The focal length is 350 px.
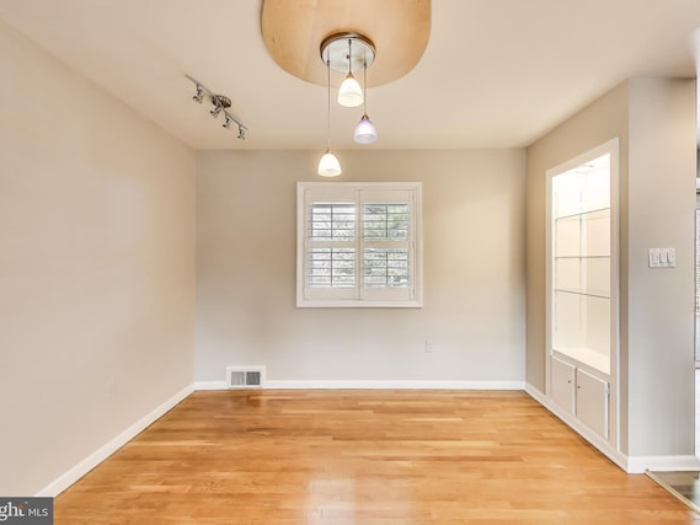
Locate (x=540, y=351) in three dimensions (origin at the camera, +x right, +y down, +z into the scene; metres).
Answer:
(1.90, 0.88, 3.46)

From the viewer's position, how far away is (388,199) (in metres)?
3.84

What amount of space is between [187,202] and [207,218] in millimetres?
262

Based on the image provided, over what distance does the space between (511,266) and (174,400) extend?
3.69 m

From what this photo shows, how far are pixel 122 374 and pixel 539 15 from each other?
3522 mm

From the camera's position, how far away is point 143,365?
3.02 m

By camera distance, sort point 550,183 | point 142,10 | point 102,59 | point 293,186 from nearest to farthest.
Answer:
point 142,10, point 102,59, point 550,183, point 293,186

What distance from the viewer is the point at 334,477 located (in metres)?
2.27

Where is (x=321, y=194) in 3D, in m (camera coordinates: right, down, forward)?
(-0.30, -0.74, 3.88)

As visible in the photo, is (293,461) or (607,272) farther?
(607,272)

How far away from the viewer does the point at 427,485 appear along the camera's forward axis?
2.17 m

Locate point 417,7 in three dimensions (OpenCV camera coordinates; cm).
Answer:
(32, -118, 163)

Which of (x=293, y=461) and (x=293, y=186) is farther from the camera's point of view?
(x=293, y=186)

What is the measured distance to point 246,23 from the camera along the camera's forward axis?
1.83 meters

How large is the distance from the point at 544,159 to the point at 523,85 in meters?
1.20

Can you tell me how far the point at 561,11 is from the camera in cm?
169

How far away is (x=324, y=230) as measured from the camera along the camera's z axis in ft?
12.7

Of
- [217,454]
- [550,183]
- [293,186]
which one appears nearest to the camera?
[217,454]

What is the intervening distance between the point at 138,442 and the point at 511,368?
352 centimetres

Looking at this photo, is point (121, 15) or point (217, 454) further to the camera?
point (217, 454)

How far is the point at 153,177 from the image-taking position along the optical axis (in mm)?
3155

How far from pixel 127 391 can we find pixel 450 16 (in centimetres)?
331

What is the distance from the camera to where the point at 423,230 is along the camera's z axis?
12.5 ft
